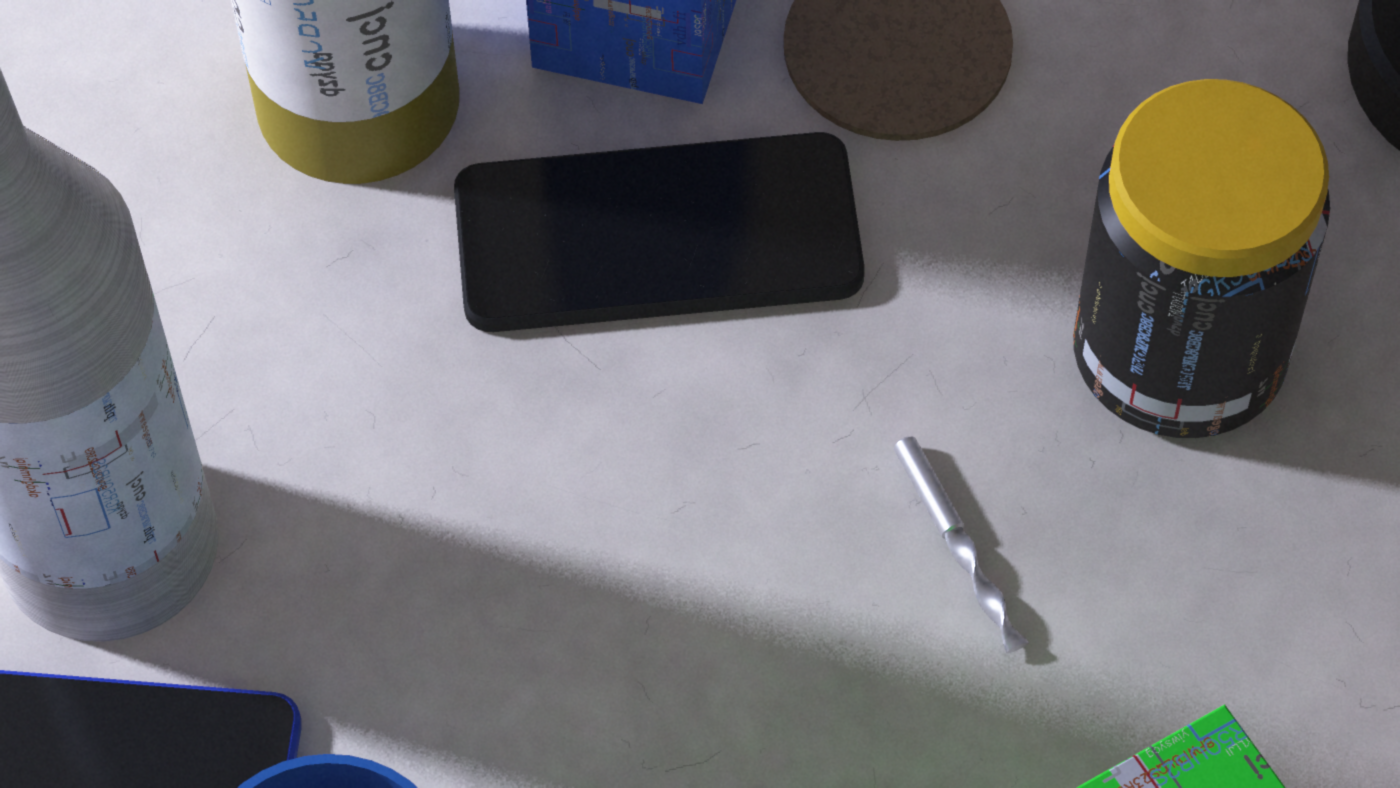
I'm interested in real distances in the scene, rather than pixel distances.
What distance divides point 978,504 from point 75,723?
0.32m

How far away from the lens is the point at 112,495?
3.504 feet

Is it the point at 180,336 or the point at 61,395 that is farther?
the point at 180,336

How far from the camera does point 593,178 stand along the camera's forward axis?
123.0 centimetres

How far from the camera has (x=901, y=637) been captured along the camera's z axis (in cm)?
114.5

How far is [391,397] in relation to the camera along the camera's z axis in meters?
1.19

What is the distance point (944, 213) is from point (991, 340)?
0.184ft

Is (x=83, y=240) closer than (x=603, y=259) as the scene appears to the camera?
Yes

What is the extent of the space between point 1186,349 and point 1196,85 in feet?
0.29

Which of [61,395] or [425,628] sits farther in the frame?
[425,628]

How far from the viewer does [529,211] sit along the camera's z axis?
122.3 cm

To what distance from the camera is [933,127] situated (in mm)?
1245

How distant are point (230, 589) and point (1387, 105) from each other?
0.45m

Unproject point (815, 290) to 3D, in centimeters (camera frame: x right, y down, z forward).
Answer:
(4.1, -3.7, 120.6)

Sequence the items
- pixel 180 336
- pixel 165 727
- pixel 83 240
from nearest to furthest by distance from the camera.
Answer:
pixel 83 240 → pixel 165 727 → pixel 180 336

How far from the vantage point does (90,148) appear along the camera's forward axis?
1.25 metres

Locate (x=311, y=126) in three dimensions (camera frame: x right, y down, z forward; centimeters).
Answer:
(-13.9, -9.6, 121.1)

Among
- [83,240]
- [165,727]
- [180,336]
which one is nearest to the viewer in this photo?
[83,240]

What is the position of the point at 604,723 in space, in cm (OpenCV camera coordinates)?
(-3.2, 11.0, 113.0)

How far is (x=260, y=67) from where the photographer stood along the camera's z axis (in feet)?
3.93

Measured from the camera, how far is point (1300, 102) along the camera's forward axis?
1254 millimetres

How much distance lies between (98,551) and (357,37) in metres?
0.20

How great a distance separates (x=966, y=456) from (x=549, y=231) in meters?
0.17
